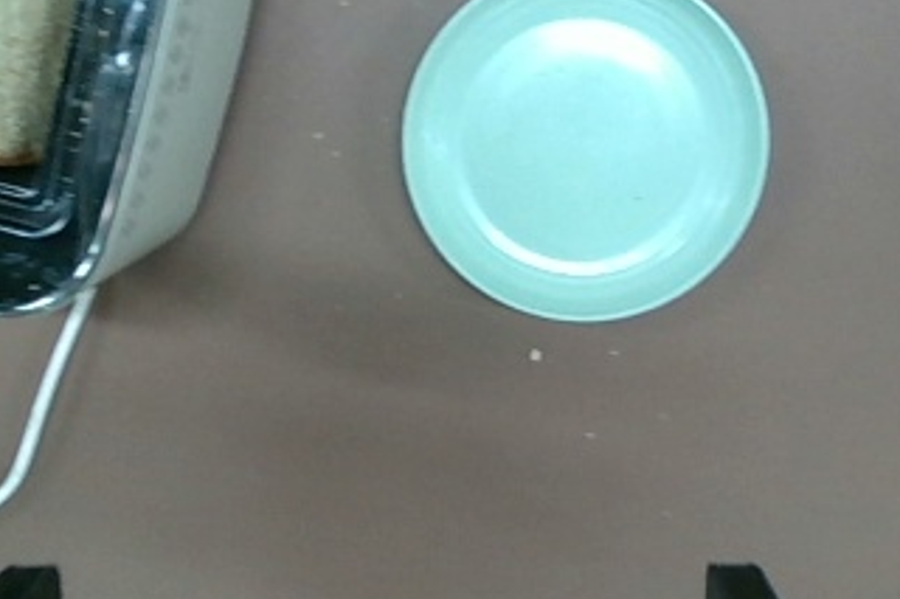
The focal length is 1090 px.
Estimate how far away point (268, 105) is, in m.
0.62
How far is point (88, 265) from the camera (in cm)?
45.4
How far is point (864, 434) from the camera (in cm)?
63.7
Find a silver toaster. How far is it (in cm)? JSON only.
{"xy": [178, 49], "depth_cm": 47.4}
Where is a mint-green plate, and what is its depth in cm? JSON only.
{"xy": [586, 139], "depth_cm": 61.3}
